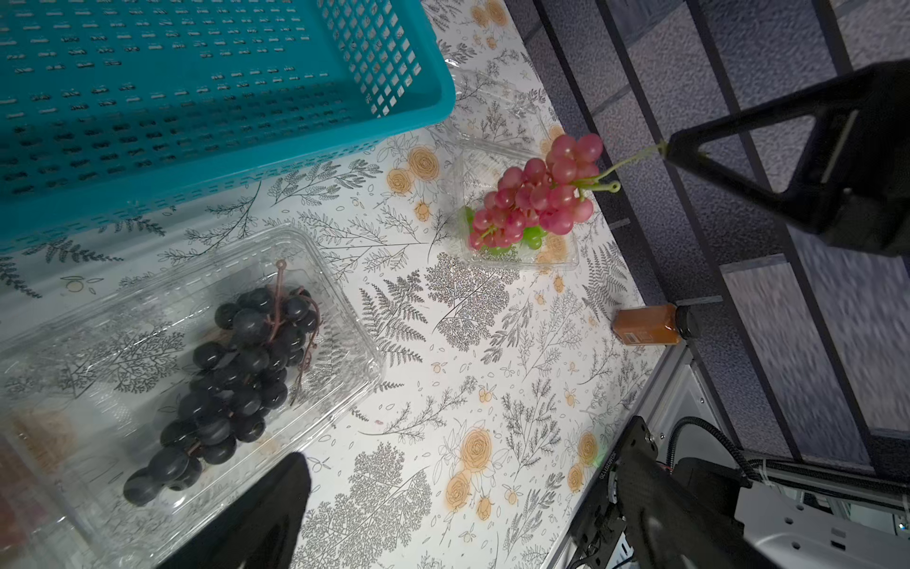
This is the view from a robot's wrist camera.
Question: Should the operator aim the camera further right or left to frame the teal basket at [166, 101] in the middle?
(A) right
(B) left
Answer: (B)

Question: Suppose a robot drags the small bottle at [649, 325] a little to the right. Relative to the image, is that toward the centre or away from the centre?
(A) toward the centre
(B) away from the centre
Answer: (B)

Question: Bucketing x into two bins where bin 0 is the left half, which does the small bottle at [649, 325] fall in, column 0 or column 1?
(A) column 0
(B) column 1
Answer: (B)

